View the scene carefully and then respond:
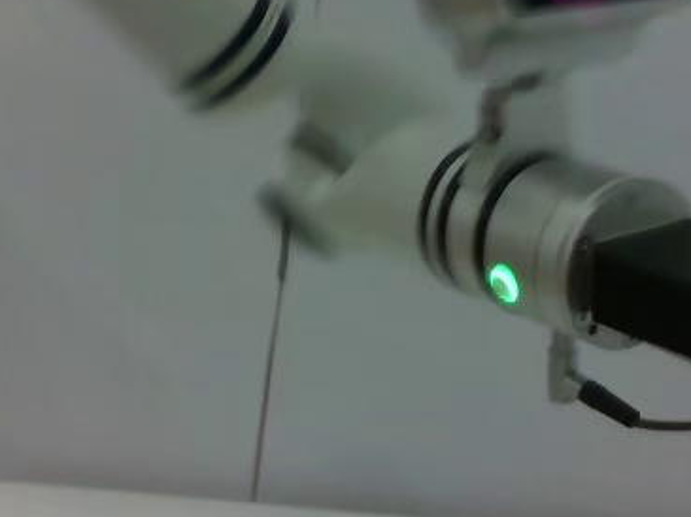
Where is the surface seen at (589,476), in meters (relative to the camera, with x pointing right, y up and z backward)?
(0.180, -0.160, -0.842)

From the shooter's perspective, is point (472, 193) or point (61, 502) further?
point (61, 502)

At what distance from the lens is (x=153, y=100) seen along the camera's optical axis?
2.466ft

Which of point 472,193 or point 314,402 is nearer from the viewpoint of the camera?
point 472,193

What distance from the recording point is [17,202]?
0.755 meters

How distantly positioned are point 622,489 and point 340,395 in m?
0.224

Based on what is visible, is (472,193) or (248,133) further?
(248,133)

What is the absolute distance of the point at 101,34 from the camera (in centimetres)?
73.9

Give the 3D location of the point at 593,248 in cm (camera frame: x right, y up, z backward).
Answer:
(8.5, 0.4, -39.1)

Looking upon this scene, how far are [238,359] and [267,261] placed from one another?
72 mm

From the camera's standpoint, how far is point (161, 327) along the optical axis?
0.782m

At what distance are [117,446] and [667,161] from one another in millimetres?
432

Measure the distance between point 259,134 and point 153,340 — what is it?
159 mm

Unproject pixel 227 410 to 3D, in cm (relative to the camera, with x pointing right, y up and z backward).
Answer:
(-8.3, -10.7, -79.9)

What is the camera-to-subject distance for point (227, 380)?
31.29 inches

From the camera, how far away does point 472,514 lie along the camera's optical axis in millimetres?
831

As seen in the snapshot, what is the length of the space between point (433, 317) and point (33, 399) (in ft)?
0.922

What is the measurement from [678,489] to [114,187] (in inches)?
18.35

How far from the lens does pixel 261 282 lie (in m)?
0.784

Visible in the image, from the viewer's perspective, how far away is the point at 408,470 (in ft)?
2.702

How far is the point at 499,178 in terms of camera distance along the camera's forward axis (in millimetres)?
423
